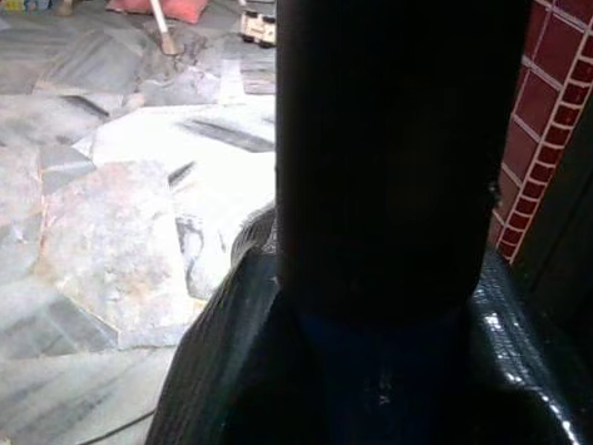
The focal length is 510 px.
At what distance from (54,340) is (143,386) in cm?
21.0

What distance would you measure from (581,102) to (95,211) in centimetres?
113.4

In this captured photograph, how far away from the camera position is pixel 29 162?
1409 millimetres

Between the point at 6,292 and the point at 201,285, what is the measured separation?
0.390m

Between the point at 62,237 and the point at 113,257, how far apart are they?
145 millimetres

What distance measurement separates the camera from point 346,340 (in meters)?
0.061

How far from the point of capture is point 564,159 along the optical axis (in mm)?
429

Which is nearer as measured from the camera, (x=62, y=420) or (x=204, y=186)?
(x=62, y=420)

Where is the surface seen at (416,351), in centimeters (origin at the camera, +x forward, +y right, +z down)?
(6.1, 1.4, 1.5)

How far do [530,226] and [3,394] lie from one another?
903 mm

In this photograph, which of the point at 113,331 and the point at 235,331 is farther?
the point at 113,331

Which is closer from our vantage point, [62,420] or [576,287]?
[576,287]

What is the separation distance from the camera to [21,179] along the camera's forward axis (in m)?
1.353

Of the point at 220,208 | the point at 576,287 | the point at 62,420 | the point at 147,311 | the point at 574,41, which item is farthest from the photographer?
the point at 220,208

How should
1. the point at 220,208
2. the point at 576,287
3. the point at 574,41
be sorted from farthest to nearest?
the point at 220,208 > the point at 576,287 > the point at 574,41

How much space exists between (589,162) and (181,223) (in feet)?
3.211

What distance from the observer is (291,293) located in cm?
6.3

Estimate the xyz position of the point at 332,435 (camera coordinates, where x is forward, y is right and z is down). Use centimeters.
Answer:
(6.8, 0.5, 2.8)

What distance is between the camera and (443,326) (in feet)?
0.198

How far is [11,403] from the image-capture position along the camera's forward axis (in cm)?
90.9

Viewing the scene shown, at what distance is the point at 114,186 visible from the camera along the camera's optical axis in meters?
1.346

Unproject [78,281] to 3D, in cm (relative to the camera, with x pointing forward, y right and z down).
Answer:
(110.7, -46.0, 12.4)

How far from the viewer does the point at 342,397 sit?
0.065 meters
